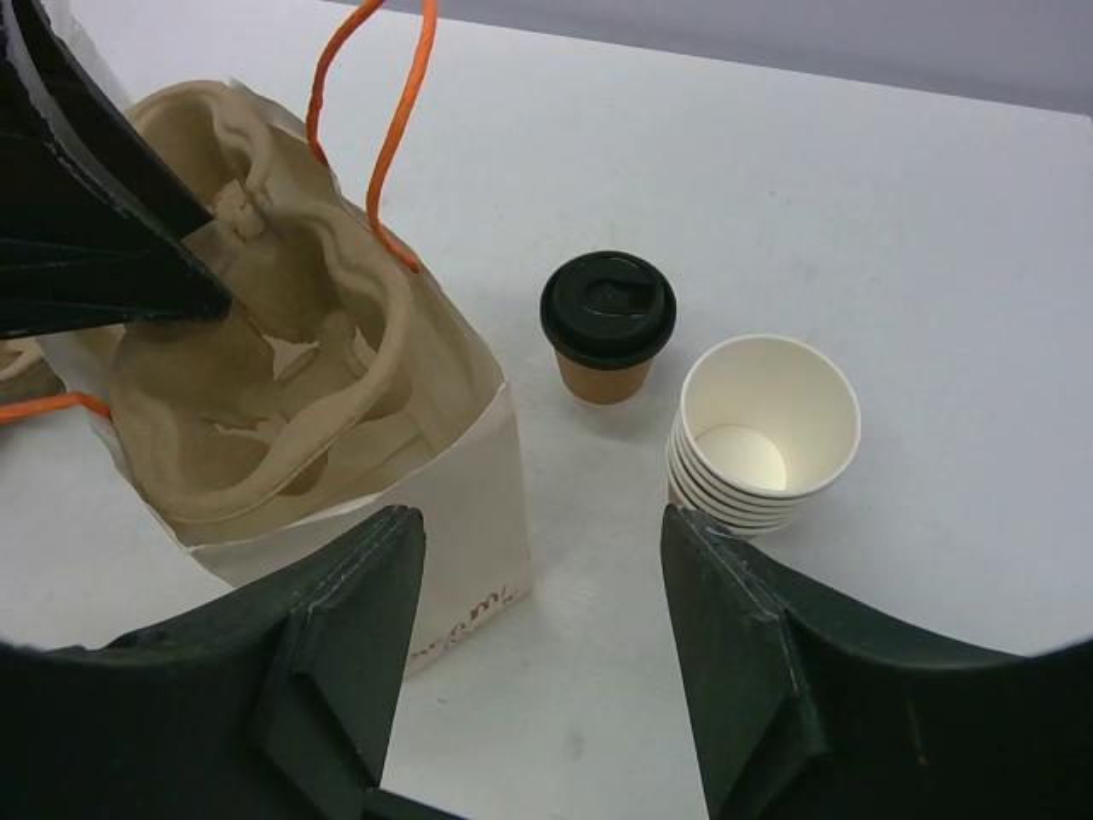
> Could a parallel gripper set to 5.2cm close around the round black lid? (Y/N)
N.
> checking depth order, the paper bag at 344,397 or the round black lid nearer the camera? Use a full sentence.
Of the round black lid and the paper bag at 344,397, the one nearer the lens is the paper bag.
